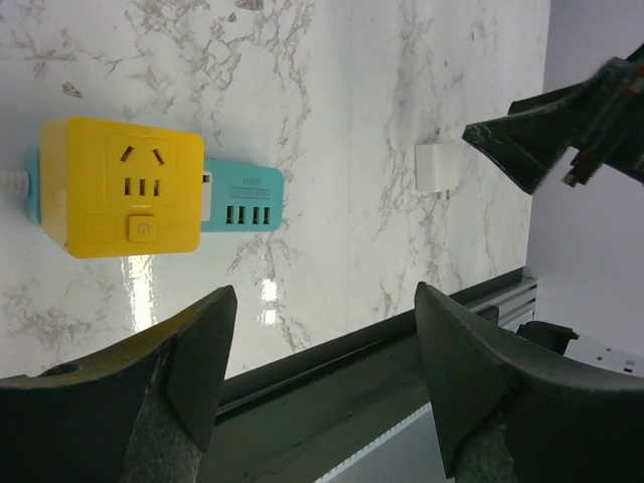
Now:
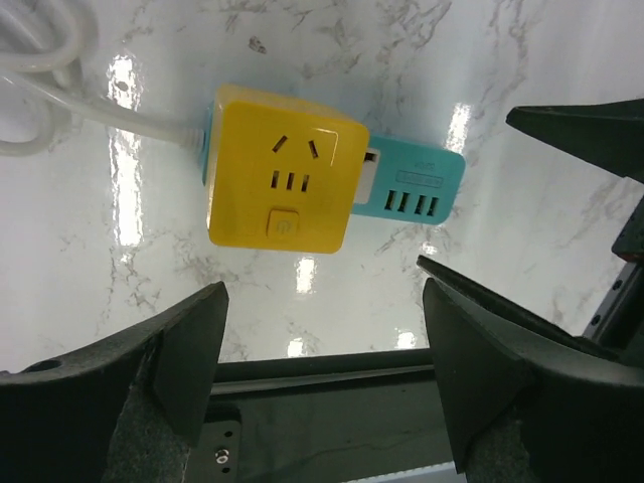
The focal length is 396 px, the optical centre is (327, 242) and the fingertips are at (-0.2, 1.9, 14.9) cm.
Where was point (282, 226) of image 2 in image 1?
[142, 229]
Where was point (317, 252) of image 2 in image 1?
[178, 251]
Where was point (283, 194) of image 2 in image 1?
[138, 200]
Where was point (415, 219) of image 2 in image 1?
[254, 229]
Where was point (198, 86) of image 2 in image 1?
[12, 132]
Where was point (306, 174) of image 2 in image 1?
[156, 179]
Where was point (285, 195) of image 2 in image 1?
[139, 201]
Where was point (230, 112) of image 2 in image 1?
[73, 126]
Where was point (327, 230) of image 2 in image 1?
[184, 228]
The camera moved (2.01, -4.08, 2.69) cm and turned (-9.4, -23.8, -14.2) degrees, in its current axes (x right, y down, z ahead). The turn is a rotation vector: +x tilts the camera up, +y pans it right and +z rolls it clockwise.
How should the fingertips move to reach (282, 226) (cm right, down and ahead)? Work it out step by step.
Same point in image 1: (142, 229)
Lens distortion: small
Without the rotation = (142, 229) rotated by (9.4, 23.8, 14.2) degrees = (331, 144)
Disparity in y = 144 − 226 = -82 px
Pixels from centre = 144 − 242 = -98 px
Depth = (focal length × move down − pixels from centre × move ahead) ÷ disparity = (396 × (-4.08) − (-98) × 2.69) ÷ (-82) = (-1615.68 − (-263.62)) ÷ (-82) = -1352.06 ÷ (-82) = 16.5 cm
Right of the camera = (x − centre x) × depth ÷ focal length = (282 − 327) × 16.5 ÷ 396 = -1.9 cm
Down from the camera = (y − centre y) × depth ÷ focal length = (226 − 242) × 16.5 ÷ 396 = -0.7 cm
Offset = (right, down, depth) − fingertips = (-1.9, -0.7, 16.5) − (-0.2, 1.9, 14.9) = (-1.7, -2.6, 1.6) cm
If I closed now, would that point be between the fingertips? no
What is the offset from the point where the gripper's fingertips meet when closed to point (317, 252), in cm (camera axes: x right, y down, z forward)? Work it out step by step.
Same point in image 1: (178, 251)
Lens distortion: small
Without the rotation = (178, 251) rotated by (9.4, 23.8, 14.2) degrees = (357, 172)
Disparity in y = 172 − 252 = -80 px
Pixels from centre = 172 − 242 = -70 px
Depth = (focal length × move down − pixels from centre × move ahead) ÷ disparity = (396 × (-4.08) − (-70) × 2.69) ÷ (-80) = (-1615.68 − (-188.3)) ÷ (-80) = -1427.38 ÷ (-80) = 17.8 cm
Right of the camera = (x − centre x) × depth ÷ focal length = (317 − 327) × 17.8 ÷ 396 = -0.4 cm
Down from the camera = (y − centre y) × depth ÷ focal length = (252 − 242) × 17.8 ÷ 396 = 0.4 cm
Offset = (right, down, depth) − fingertips = (-0.4, 0.4, 17.8) − (-0.2, 1.9, 14.9) = (-0.2, -1.5, 2.9) cm
If I closed now, would that point be between the fingertips? no
